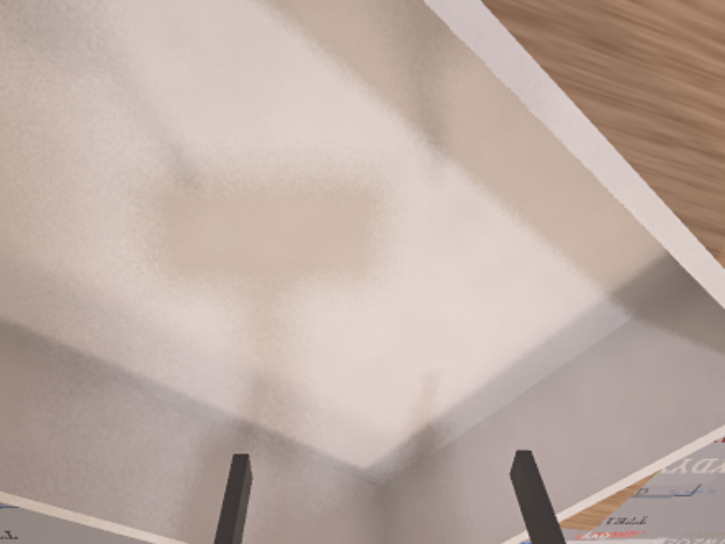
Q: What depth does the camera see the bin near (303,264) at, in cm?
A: 17.7 centimetres.
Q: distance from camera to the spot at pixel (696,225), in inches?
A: 7.2 inches.
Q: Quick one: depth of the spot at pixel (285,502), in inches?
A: 8.8 inches.
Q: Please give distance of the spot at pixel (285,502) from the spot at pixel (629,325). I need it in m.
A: 0.166 metres.
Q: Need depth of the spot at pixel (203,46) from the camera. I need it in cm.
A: 13.2 centimetres.
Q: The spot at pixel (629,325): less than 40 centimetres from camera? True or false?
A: True.
